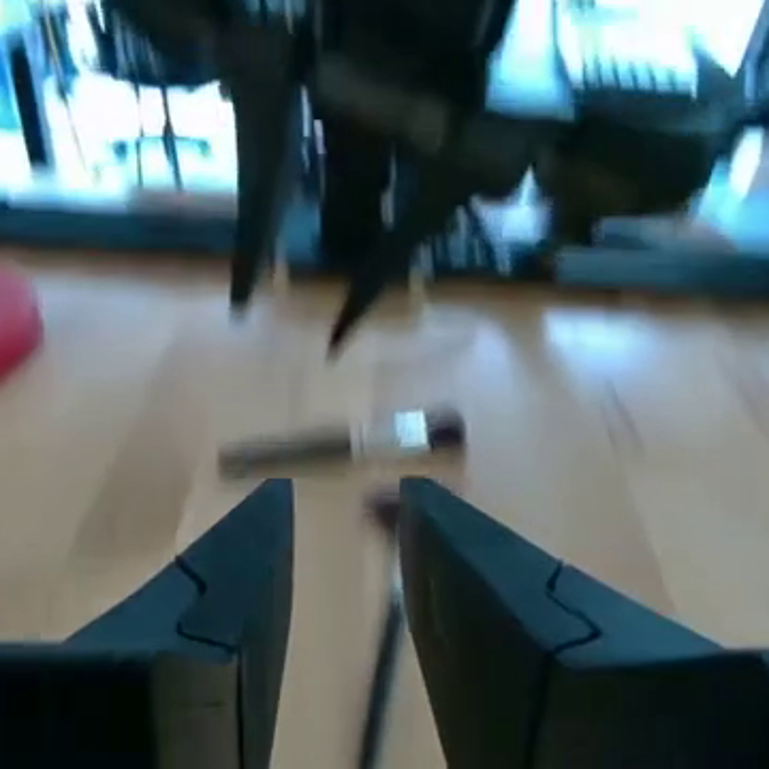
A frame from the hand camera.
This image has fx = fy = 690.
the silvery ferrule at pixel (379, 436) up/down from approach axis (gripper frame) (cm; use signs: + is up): -10.6
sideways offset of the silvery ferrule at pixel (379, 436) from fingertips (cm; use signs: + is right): 4.3
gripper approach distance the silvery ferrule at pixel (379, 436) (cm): 27.4
